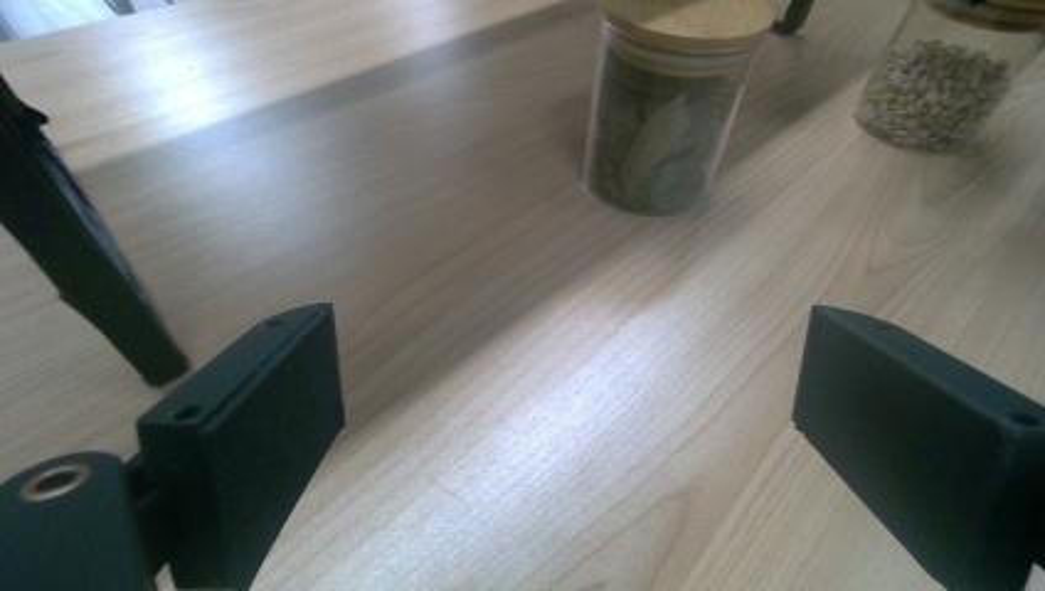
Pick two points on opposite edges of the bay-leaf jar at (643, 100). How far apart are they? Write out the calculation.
Actual span ~ 6.1 cm
Edges: (591, 94), (736, 111)
Span in pixels = sqrt((736 - 591)**2 + (111 - 94)**2) = 146 px
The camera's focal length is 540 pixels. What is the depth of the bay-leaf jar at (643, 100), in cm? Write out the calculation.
Depth = focal length * actual span / span in pixels = 540 * 6.1 / 146 = 22.6 cm
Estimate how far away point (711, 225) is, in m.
0.250
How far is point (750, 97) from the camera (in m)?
0.334
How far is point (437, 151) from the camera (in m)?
0.286
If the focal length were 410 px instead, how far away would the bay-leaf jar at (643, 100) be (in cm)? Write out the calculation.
Depth = focal length * actual span / span in pixels = 410 * 6.1 / 146 = 17.1 cm
